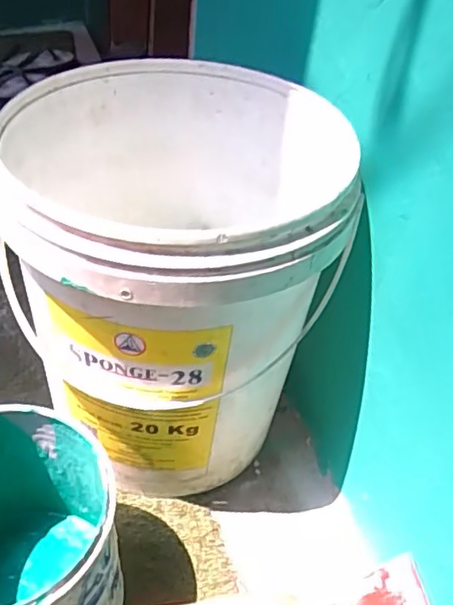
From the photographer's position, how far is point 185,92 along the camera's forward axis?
2.030ft

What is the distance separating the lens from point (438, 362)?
0.466m

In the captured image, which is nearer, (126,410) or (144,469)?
(126,410)

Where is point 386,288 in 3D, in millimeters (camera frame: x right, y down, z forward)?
(137, -11, 524)

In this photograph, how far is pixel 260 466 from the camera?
2.279 ft

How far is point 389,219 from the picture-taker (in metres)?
0.502

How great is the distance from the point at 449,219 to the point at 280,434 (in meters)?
0.385

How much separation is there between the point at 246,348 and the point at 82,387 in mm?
152

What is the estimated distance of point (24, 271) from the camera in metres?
0.459

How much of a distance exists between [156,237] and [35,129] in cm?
25.9

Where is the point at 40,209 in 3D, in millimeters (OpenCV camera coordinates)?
(-130, -64, 397)

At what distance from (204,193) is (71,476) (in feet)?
1.111

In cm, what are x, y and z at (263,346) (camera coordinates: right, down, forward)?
(3.0, 3.8, 49.3)

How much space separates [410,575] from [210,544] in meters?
0.267

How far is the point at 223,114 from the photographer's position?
629 millimetres

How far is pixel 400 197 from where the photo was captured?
19.01 inches

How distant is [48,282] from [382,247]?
284 millimetres

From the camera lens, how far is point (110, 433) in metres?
0.560

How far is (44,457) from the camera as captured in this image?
532 millimetres
